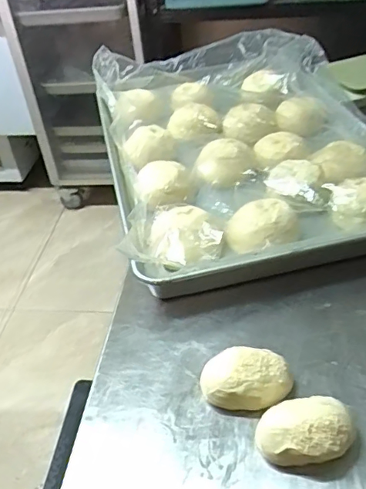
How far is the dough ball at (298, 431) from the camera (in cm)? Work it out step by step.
Endpoints: (254, 438), (354, 423)
Physical size ≈ 8.6 cm
Apparent size = √((354 − 254)² + (438 − 423)²) = 101 px
Focal length ≈ 500 px
Distance from the camera = focal length × physical size ÷ apparent size = 500 × 8.6 ÷ 101 = 42.6 cm
